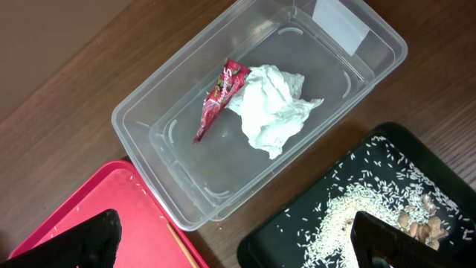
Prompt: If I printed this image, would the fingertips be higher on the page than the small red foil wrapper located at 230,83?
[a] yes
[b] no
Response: b

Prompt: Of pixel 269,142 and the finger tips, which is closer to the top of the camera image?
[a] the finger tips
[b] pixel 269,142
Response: b

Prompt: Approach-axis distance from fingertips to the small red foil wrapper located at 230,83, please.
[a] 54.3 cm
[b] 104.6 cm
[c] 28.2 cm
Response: c

